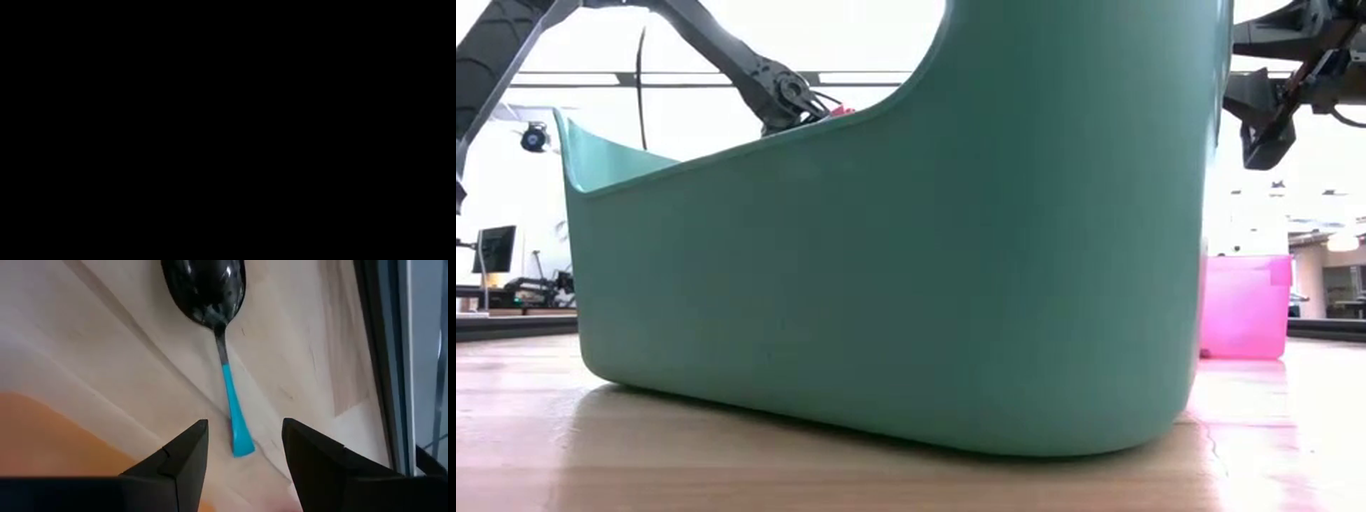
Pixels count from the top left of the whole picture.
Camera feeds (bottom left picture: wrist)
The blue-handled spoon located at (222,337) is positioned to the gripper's left.
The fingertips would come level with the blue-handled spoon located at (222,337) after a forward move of 5.2 cm.
